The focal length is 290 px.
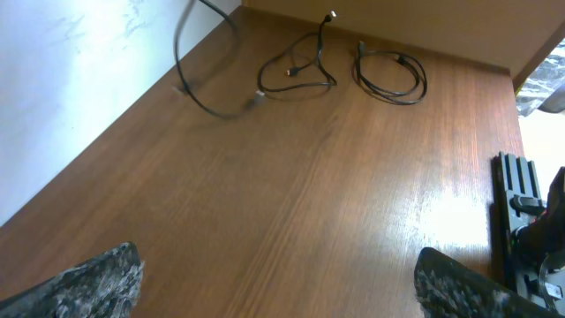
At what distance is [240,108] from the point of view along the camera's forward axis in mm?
626

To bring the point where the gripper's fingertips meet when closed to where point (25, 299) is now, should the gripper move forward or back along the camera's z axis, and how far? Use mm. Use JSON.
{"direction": "back", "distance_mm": 36}

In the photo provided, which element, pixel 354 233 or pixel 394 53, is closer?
pixel 354 233

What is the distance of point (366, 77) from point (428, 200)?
348mm

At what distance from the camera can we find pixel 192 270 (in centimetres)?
41.5

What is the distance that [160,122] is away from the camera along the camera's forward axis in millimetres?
590

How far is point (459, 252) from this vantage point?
44.9 cm

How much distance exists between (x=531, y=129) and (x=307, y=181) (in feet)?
5.561

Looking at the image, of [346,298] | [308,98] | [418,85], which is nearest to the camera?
[346,298]

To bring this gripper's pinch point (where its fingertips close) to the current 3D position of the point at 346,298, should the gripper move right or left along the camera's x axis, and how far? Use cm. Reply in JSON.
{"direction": "right", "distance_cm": 9.0}

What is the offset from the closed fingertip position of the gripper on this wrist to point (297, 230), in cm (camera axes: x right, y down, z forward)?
(2.3, 8.1, 36.4)

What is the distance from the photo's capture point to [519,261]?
41.5 centimetres

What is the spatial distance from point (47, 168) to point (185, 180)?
23.1 cm

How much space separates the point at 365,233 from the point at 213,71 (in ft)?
1.670

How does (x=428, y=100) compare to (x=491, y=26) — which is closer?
(x=428, y=100)

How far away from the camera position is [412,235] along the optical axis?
46.3cm

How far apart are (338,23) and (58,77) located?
2.343 feet

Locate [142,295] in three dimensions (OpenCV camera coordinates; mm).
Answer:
(-194, 187, 392)

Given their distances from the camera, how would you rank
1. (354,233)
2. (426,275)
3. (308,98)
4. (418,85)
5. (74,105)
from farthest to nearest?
1. (418,85)
2. (308,98)
3. (74,105)
4. (354,233)
5. (426,275)

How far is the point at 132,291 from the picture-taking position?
8.9 centimetres

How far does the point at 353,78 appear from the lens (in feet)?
2.318

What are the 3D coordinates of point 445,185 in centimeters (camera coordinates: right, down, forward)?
(29.8, 4.9, 52.3)

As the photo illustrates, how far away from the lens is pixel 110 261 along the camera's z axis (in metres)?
0.077

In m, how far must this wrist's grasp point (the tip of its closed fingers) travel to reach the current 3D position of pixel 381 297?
0.376

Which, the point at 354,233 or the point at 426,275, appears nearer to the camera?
the point at 426,275

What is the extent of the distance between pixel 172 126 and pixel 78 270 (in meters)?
0.551

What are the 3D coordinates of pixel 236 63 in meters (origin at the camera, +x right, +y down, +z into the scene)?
(-0.119, -0.244, 0.725)
